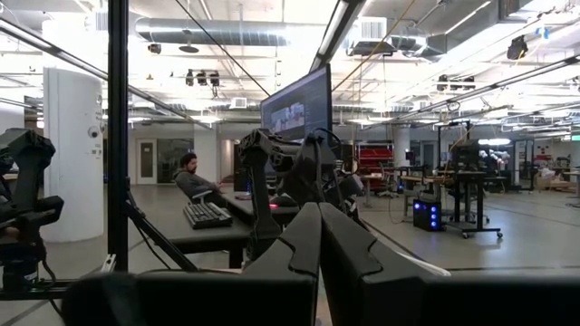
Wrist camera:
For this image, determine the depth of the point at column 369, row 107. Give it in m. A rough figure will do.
5.8

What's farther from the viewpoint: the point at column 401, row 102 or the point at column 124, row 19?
point at column 401, row 102

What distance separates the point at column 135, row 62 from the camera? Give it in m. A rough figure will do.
4.8

